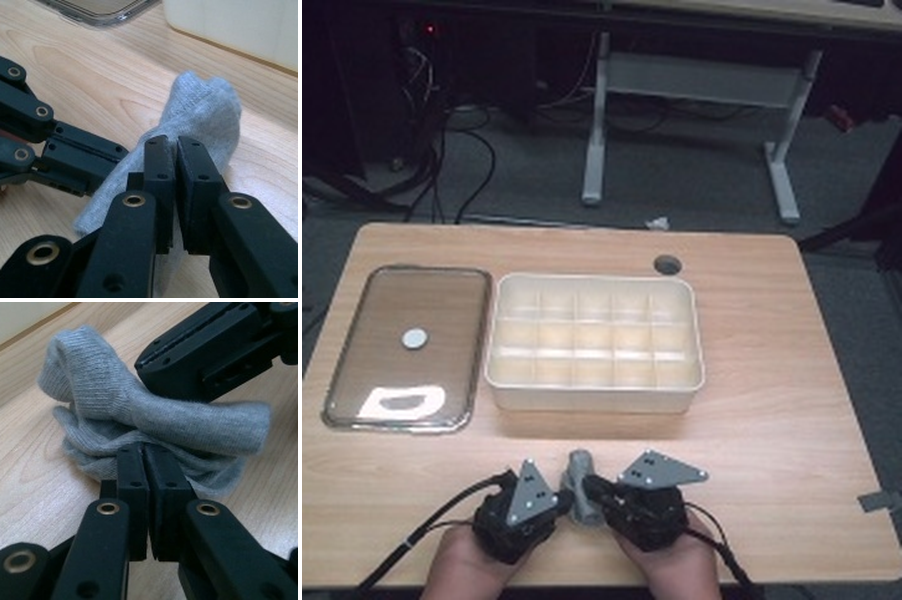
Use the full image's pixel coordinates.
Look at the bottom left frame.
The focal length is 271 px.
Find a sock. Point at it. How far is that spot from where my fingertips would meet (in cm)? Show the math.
Where the fingertips would meet: pixel (138, 469), depth ≈ 11.4 cm
Sock: pixel (101, 381), depth ≈ 8.7 cm
Forward = object depth − fingertip depth = 8.7 − 11.4 = -2.7 cm
Right of the fingertips ≈ -1.4 cm
Down from the fingertips ≈ -3.0 cm
Straight-line distance = √(forward² + right² + down²) = √((-2.7)² + (-1.4)² + (-3.0)²) = 4.3 cm
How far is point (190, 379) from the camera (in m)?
0.088
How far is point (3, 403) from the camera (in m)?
0.150
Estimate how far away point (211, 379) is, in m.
0.085
